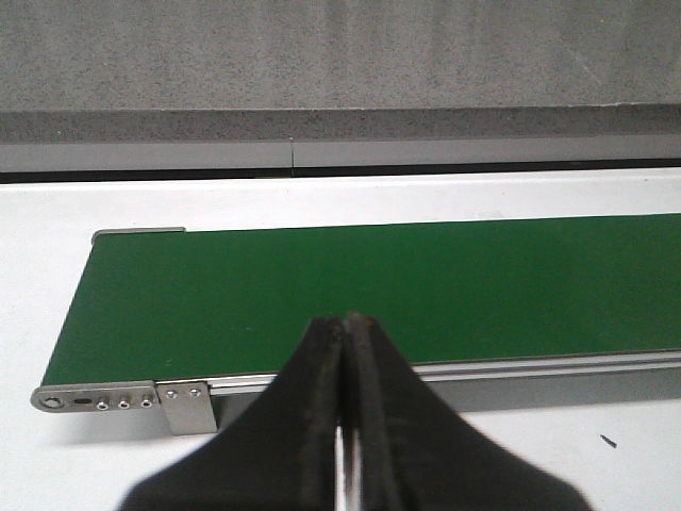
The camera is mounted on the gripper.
What distance is there between pixel [447, 230] and pixel [646, 216]? Give it in centimeters.
=> 19.1
Of pixel [88, 483] and pixel [447, 230], which is a longer way from the camera?
=> pixel [447, 230]
In the actual world, pixel [250, 234] is how far from pixel [103, 260]? Give it in centimeters.
=> 12.2
Depth to pixel [103, 260], please. Give it in centimeters.
=> 43.5
What's the range from the camera to pixel [646, 216]? Give it in centimeters.
=> 49.4
How much farther from the viewer is pixel [32, 69] than pixel [250, 234]? Give it in centimeters.
=> 14.9
What's the depth of pixel [510, 64] in this frame? Give it in centimeters.
=> 66.6
